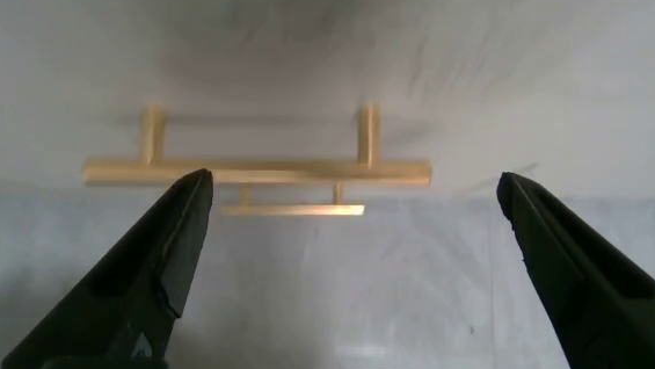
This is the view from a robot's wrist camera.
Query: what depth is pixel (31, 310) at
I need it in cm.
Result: Roughly 51.4 centimetres.
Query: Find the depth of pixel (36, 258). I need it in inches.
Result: Roughly 20.5 inches.
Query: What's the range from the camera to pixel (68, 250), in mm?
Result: Roughly 522 millimetres.
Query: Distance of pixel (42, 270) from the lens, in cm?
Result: Roughly 51.8 centimetres.
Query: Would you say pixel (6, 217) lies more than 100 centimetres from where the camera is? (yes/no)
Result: No.
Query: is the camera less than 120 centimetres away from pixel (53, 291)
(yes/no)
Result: Yes.
